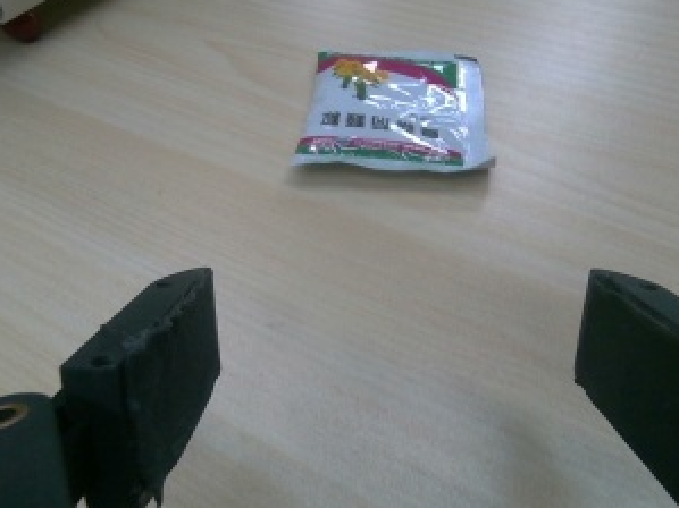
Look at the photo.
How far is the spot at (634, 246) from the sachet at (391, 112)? Roughly 9.4cm.
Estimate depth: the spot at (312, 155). Roughly 17.3cm.
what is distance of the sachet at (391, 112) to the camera Roughly 18.4cm.
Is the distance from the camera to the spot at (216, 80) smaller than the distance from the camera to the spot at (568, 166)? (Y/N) N.
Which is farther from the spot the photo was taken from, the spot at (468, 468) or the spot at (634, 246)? The spot at (634, 246).
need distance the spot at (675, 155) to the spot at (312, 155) Roughly 13.3cm.
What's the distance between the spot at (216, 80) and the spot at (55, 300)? Roughly 11.8cm.
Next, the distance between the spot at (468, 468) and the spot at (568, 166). Roughly 11.5cm.
